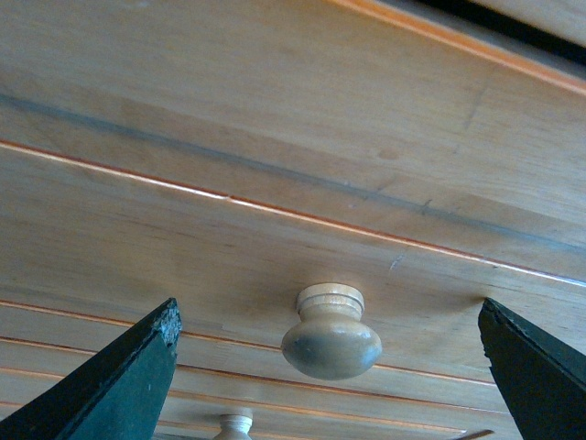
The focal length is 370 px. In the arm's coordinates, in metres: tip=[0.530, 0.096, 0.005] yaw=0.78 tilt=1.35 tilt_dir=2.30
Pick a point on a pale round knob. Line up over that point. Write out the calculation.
Pale round knob: pixel (330, 335)
Where the gripper would land: (322, 306)
Error right in the image ≈ -0.001 m
Error up in the image ≈ -0.013 m
Image right, in the arm's axes = (cos(yaw), sin(yaw)) = (cos(0.78), sin(0.78)) = (0.711, 0.703)
Image up, in the arm's axes = (-sin(yaw), cos(yaw)) = (-0.703, 0.711)
Move = error right * image right + error up * image up = -0.001 * (0.711, 0.703) + (-0.013) * (-0.703, 0.711) = (0.008, -0.010) m
New position = tip + move = (0.530, 0.096) + (0.008, -0.010) = (0.538, 0.086) m
Length of the move = sqrt(0.008^2 + (-0.010)^2) = 0.013 m
Lined up before moving (within 0.02 m)? 0.013 < 0.02, so yes
